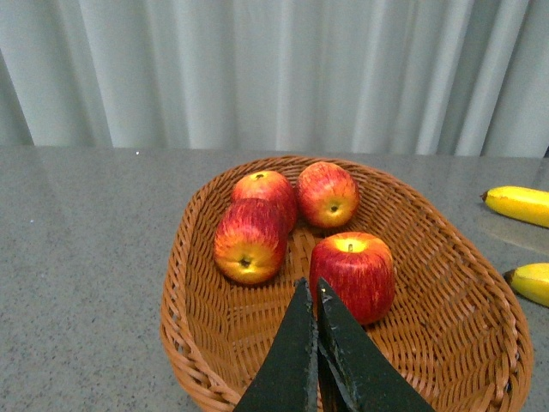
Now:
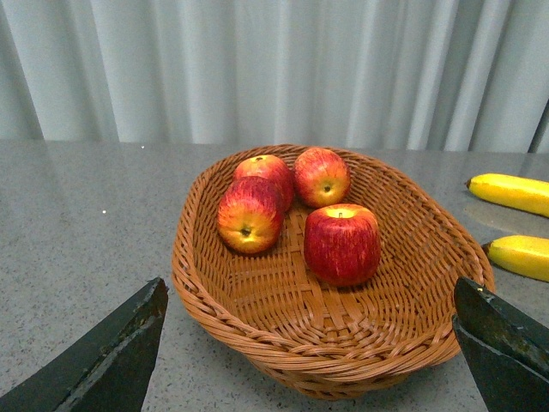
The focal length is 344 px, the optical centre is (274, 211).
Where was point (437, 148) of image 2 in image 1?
[448, 151]
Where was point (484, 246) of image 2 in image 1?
[506, 275]
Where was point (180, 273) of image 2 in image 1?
[169, 325]
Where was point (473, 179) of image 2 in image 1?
[490, 192]
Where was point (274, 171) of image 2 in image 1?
[275, 190]
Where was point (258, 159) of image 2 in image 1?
[259, 176]
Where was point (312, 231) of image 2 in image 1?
[320, 266]
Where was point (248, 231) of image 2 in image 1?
[247, 261]
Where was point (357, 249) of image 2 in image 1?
[370, 289]
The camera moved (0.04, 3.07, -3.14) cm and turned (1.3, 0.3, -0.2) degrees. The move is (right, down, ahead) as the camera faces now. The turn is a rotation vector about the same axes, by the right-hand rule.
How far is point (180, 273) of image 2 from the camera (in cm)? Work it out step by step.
Same point in image 1: (169, 325)
Lens distortion: small
With the camera's turn undone = (169, 325) rotated by (-1.3, -0.3, 0.2) degrees = (166, 334)
Shift in y = 334 - 273 = 61 px
Pixels from centre = 334 - 211 = 123 px
Depth = (focal length * move down - pixels from centre * move ahead) / shift = (344 * 3.07 - 123 * (-3.14)) / 61 = (1056.08 - (-386.22)) / 61 = 1442.3 / 61 = 23.6 cm
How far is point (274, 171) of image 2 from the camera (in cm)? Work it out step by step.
Same point in image 1: (275, 190)
Lens distortion: small
With the camera's turn undone = (275, 190) rotated by (-1.3, -0.3, 0.2) degrees = (273, 198)
Shift in y = 198 - 171 = 27 px
Pixels from centre = 198 - 211 = -13 px
Depth = (focal length * move down - pixels from centre * move ahead) / shift = (344 * 3.07 - (-13) * (-3.14)) / 27 = (1056.08 - 40.82) / 27 = 1015.26 / 27 = 37.6 cm
